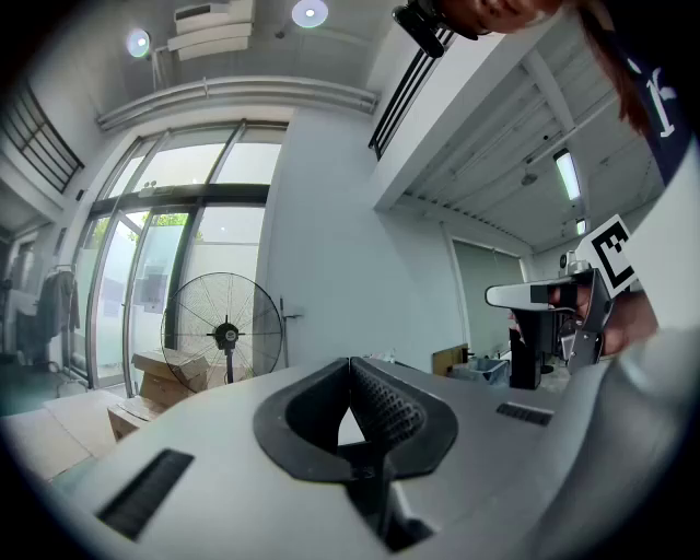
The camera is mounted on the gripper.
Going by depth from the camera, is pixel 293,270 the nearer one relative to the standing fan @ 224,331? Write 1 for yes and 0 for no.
0
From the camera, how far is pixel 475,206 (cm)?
Approximately 232.8 cm.
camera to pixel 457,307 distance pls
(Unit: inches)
78.6 in from the camera.
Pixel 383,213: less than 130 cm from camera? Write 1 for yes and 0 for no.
0
